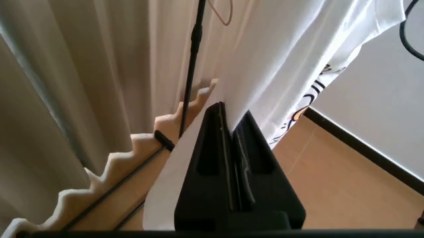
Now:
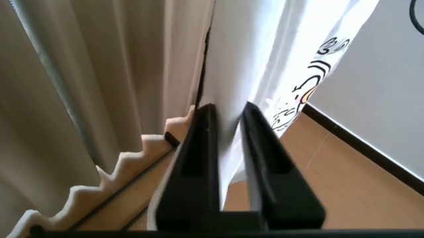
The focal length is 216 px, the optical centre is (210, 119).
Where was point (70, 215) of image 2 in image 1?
[60, 220]
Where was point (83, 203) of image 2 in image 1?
[72, 206]
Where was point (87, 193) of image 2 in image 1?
[76, 196]
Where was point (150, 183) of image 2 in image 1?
[141, 183]
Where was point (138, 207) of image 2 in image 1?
[130, 206]
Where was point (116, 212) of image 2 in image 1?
[108, 214]
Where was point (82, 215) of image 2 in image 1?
[72, 219]
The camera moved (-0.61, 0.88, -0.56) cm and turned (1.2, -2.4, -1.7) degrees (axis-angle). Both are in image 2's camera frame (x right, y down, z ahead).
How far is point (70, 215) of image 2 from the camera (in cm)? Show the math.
Same point in image 1: (60, 220)
Lens distortion: small
With the camera's turn undone = (60, 220) rotated by (-1.2, 2.4, 1.7) degrees = (69, 218)
Disparity in y = 218 - 215 = 3 px, too small to triangulate
Depth by eye ≈ 99.4 cm
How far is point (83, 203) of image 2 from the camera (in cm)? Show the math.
Same point in image 1: (72, 206)
Lens distortion: small
With the camera's turn undone = (72, 206) rotated by (-1.2, 2.4, 1.7) degrees = (81, 205)
Disparity in x = 81 - 83 = -2 px, too small to triangulate
Depth by eye ≈ 103.5 cm
